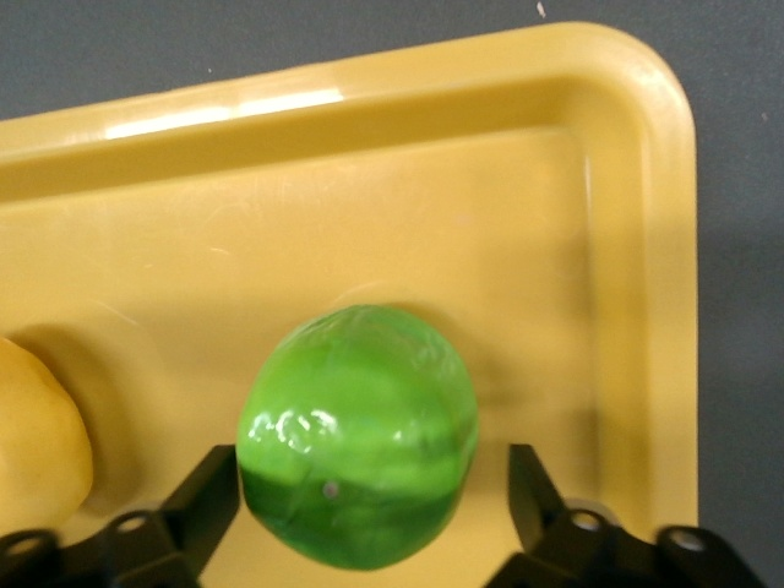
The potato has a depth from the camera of 17.6 cm.
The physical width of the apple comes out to 6.6 cm.
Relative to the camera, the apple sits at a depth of 12.2 cm.
